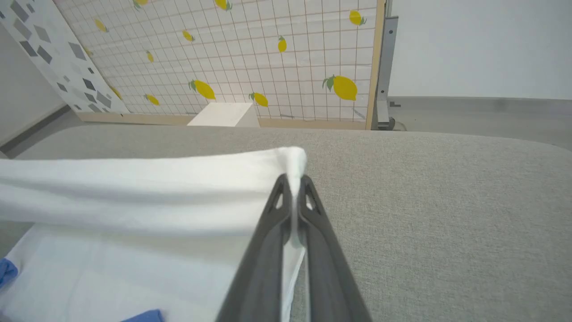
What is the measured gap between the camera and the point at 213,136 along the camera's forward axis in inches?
14.98

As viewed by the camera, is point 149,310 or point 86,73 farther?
point 86,73

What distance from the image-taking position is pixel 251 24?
72.0 cm

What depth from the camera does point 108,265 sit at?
22.2 centimetres

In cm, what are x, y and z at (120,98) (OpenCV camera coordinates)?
(-90.6, -33.9, 118.5)

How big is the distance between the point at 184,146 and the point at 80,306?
23.7 cm

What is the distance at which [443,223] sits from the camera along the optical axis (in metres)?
0.20

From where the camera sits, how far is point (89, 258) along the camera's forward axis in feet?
0.76

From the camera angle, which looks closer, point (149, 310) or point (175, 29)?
point (149, 310)

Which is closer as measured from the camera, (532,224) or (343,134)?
(532,224)

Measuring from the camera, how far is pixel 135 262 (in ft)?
0.72

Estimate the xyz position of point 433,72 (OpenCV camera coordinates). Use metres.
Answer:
(0.549, -0.327, 0.809)

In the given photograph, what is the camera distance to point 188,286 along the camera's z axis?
194 millimetres

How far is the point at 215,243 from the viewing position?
21.5 cm

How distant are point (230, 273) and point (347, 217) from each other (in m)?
0.12

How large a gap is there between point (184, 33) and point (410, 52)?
0.83 metres

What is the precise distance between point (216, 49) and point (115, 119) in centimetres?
95.8

